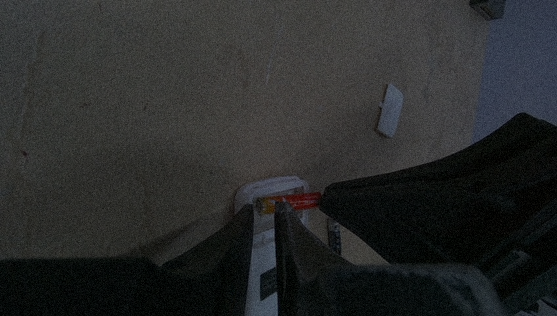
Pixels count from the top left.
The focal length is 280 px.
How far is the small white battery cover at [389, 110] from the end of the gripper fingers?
195 millimetres

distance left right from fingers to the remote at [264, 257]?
Left by 3 millimetres

